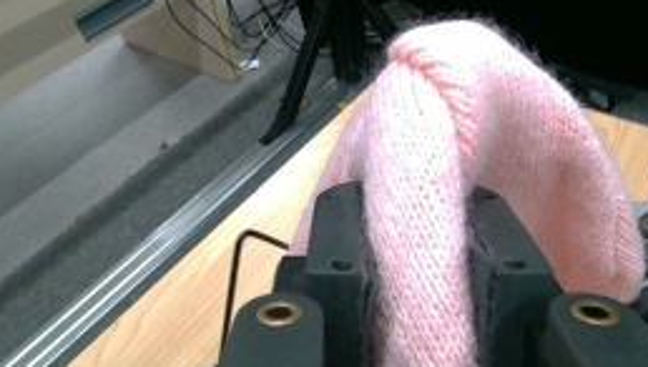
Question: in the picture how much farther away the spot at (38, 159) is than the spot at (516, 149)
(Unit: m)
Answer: 1.48 m.

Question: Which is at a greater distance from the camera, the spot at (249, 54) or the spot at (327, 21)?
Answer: The spot at (249, 54).

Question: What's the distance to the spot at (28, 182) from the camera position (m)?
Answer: 1.53 m.

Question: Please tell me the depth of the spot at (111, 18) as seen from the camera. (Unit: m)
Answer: 1.36 m.

